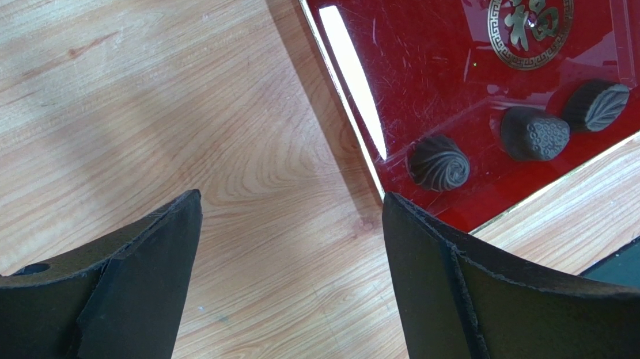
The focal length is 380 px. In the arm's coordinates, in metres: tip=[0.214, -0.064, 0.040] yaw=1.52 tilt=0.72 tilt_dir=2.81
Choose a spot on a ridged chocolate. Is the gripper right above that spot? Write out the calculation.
Ridged chocolate: pixel (596, 103)
Where the gripper would land: (275, 181)
Offset right in the picture: about 0.176 m
Offset up in the picture: about 0.039 m
Picture right, in the arm's axes = (cos(yaw), sin(yaw)) = (cos(1.52), sin(1.52)) = (0.051, 0.999)
Picture up, in the arm's axes = (-sin(yaw), cos(yaw)) = (-0.999, 0.051)
Move = offset right * picture right + offset up * picture up = 0.176 * (0.051, 0.999) + 0.039 * (-0.999, 0.051) = (-0.030, 0.178) m
Goal = tip + move = (0.214, -0.064) + (-0.030, 0.178) = (0.184, 0.114) m
Length of the move = sqrt((-0.030)^2 + 0.178^2) = 0.181 m
Lined up (within 0.02 m)? 0.181 >= 0.02, so no
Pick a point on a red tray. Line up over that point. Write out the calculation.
Red tray: pixel (406, 7)
Where the gripper would land: (275, 181)
Offset right in the picture: about 0.063 m
Offset up in the picture: about 0.083 m
Picture right, in the arm's axes = (cos(yaw), sin(yaw)) = (cos(1.52), sin(1.52)) = (0.051, 0.999)
Picture up, in the arm's axes = (-sin(yaw), cos(yaw)) = (-0.999, 0.051)
Move = offset right * picture right + offset up * picture up = 0.063 * (0.051, 0.999) + 0.083 * (-0.999, 0.051) = (-0.080, 0.067) m
Goal = tip + move = (0.214, -0.064) + (-0.080, 0.067) = (0.134, 0.003) m
Length of the move = sqrt((-0.080)^2 + 0.067^2) = 0.104 m
Lined up before the move (within 0.02 m)? 0.104 >= 0.02, so no
